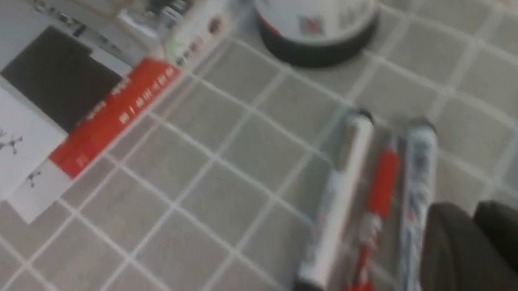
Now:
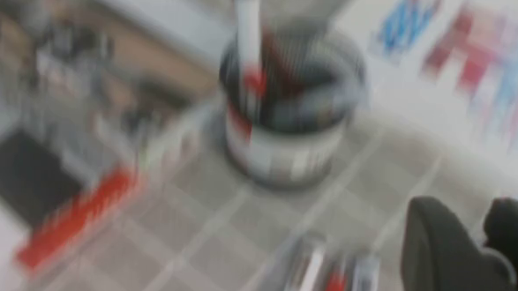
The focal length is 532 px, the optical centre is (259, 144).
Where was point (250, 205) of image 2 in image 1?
[290, 84]
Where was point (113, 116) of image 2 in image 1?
[137, 11]
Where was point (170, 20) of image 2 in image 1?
out of view
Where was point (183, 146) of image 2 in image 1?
[214, 32]
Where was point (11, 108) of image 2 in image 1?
[38, 16]
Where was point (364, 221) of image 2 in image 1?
[420, 85]
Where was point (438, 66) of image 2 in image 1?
out of view
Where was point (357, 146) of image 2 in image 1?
[408, 7]
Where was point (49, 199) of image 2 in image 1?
[82, 97]
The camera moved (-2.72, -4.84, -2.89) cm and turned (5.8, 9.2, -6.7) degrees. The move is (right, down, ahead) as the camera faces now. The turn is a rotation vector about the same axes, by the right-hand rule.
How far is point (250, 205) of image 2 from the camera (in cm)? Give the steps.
Match in image 1: (290, 84)
Lens distortion: small
With the camera's turn undone = (290, 84) rotated by (-5.8, -9.2, 6.7) degrees = (208, 137)
Parallax in y = 137 - 205 = -68 px
Pixels from centre = 137 - 144 = -7 px
Depth = (focal length · move down - pixels from centre · move ahead) / parallax = (532 · (-4.84) - (-7) · (-2.89)) / (-68) = (-2574.88 - 20.23) / (-68) = -2595.11 / (-68) = 38.2 cm
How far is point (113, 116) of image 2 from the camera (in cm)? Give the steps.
Match in image 1: (137, 11)
Lens distortion: small
With the camera's turn undone = (137, 11) rotated by (-5.8, -9.2, 6.7) degrees = (61, 43)
Parallax in y = 43 - 116 = -73 px
Pixels from centre = 43 - 144 = -101 px
Depth = (focal length · move down - pixels from centre · move ahead) / parallax = (532 · (-4.84) - (-101) · (-2.89)) / (-73) = (-2574.88 - 291.89) / (-73) = -2866.77 / (-73) = 39.3 cm
